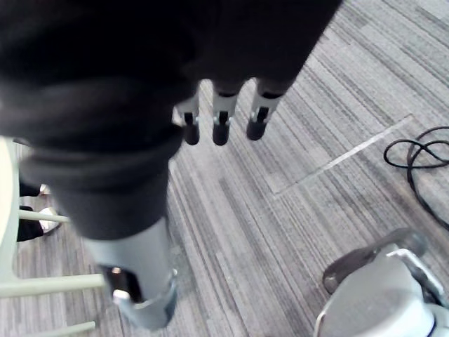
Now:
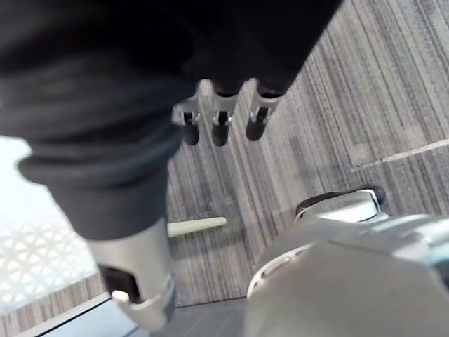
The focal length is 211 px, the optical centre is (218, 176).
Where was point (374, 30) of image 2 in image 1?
hidden
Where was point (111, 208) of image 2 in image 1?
on the gripper
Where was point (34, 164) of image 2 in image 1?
on the gripper
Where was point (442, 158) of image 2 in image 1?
[350, 169]
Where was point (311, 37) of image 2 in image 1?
on the gripper
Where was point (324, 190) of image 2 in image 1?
[255, 222]
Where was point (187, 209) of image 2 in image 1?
hidden
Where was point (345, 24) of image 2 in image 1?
hidden
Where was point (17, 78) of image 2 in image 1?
on the gripper
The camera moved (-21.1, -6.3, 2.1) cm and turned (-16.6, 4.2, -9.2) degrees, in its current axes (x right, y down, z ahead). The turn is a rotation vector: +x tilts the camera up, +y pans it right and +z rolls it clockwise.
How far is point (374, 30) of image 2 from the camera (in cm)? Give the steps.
Same point in image 1: hidden, so can't triangulate
Estimated depth ≈ 47.2 cm
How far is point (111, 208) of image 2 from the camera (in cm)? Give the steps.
Same point in image 1: it moves with the camera, so can't triangulate
Estimated depth ≈ 5.2 cm
